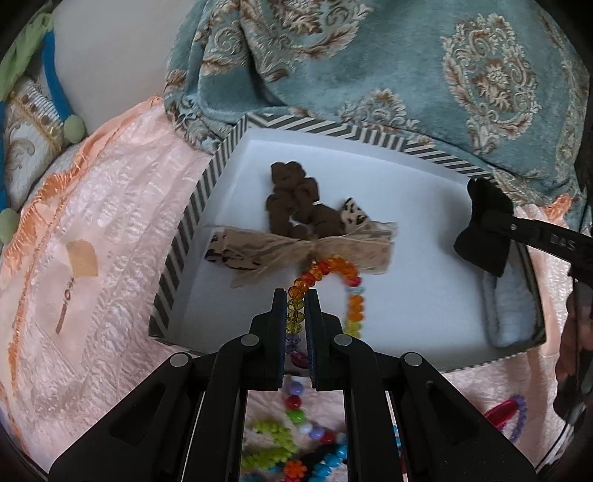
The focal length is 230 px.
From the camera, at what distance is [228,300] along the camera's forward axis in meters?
0.148

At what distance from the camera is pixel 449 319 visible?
149 millimetres

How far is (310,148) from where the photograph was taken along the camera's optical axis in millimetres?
238

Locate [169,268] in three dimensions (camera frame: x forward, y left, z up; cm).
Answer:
(12.3, 7.5, -1.6)

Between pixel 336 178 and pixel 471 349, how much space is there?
0.675 ft

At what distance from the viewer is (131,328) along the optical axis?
4.66 inches

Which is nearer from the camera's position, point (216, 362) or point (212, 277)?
point (216, 362)

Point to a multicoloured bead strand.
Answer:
[334, 264]

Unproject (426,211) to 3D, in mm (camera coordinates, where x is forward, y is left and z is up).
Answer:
(207, -138, 33)

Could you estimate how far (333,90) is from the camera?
246mm

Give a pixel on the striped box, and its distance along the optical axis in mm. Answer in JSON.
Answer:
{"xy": [193, 208], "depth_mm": 150}

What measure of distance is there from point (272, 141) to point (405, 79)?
0.196m

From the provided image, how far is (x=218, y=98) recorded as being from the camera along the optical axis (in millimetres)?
233

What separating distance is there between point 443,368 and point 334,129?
24.7 centimetres

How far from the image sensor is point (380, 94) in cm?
23.4

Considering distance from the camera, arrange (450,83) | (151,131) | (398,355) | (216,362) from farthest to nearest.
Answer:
(151,131), (450,83), (398,355), (216,362)

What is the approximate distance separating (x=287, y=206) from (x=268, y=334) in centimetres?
10.8

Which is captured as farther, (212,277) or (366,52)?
(366,52)

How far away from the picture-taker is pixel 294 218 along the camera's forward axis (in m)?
0.172
